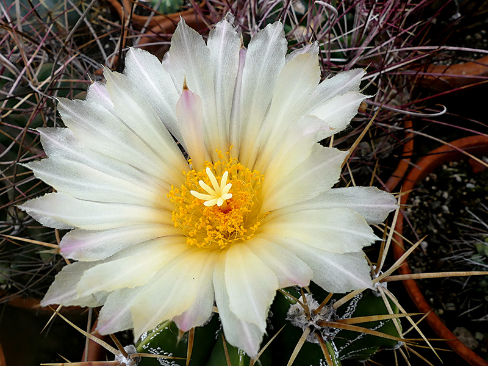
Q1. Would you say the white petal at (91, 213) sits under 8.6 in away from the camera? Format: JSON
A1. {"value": true}

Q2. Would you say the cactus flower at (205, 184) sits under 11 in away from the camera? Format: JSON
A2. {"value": true}

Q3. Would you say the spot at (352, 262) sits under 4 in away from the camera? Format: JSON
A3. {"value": false}

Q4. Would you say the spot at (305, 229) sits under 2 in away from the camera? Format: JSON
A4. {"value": false}

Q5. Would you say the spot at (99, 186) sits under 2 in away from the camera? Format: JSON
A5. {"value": false}

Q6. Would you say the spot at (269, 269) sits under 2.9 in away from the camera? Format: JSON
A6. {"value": false}

